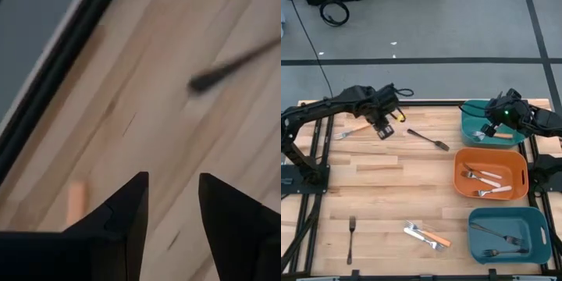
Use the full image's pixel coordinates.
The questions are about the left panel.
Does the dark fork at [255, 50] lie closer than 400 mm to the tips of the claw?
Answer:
Yep.
